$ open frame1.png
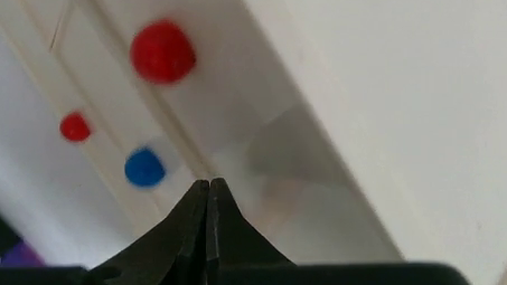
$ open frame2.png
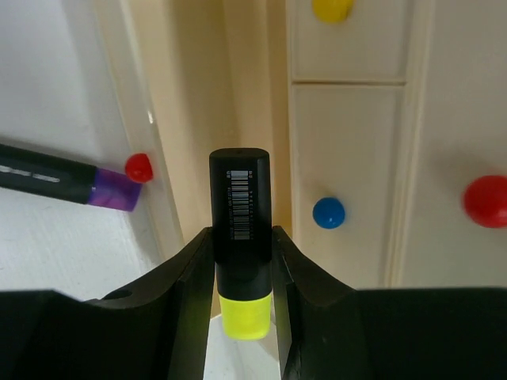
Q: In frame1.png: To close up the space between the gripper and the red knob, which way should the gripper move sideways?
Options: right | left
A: left
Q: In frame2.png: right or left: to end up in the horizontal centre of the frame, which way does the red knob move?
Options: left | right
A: left
